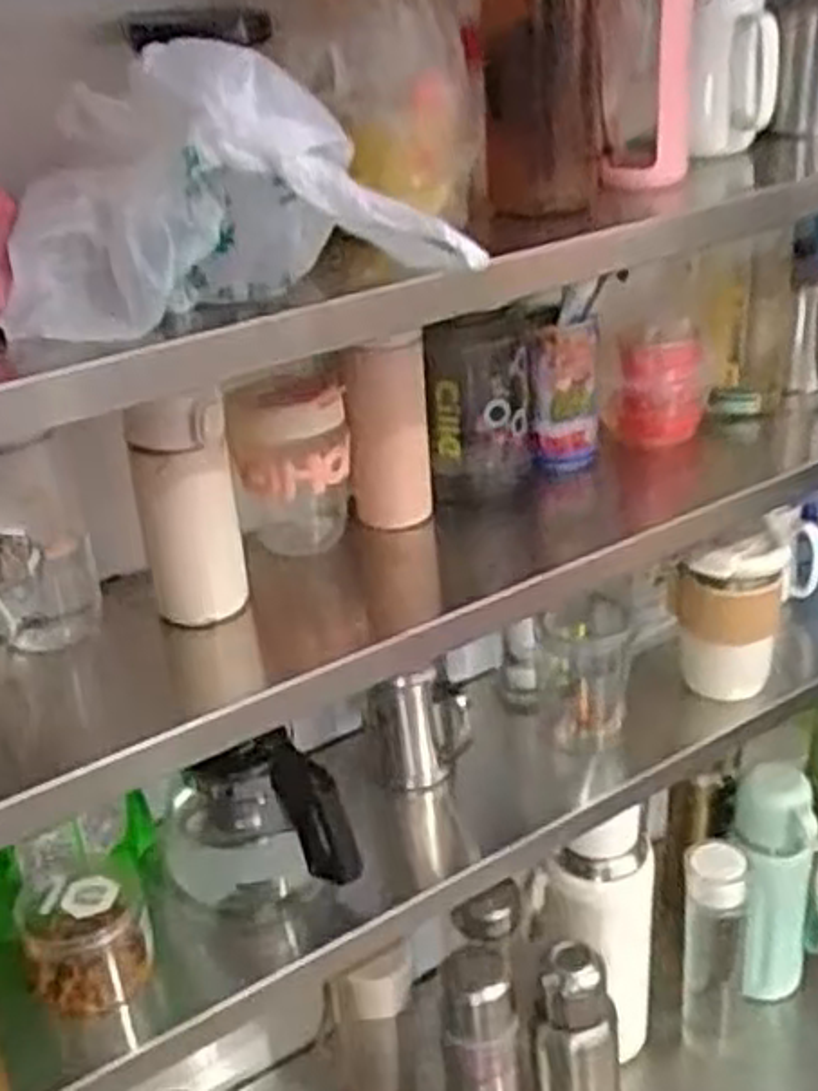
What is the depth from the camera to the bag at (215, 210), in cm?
61.8
